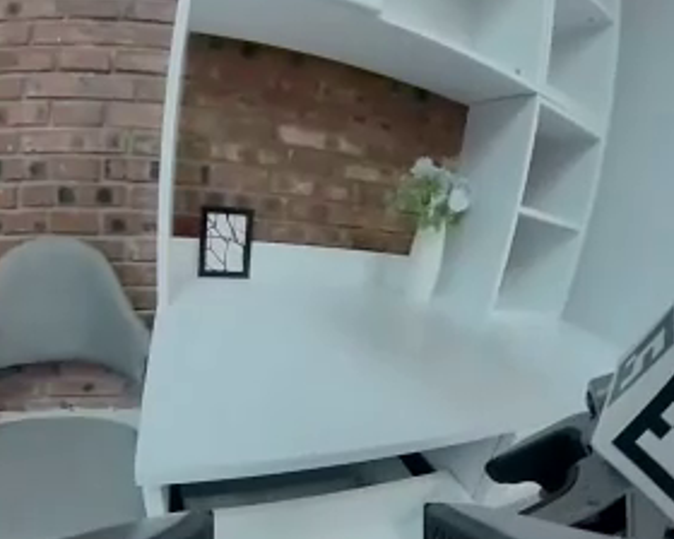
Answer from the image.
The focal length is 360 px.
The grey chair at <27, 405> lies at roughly 0.698 m from the camera.
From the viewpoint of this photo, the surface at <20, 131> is 0.598 m away.
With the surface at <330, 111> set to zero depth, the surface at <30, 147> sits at -0.246 m.
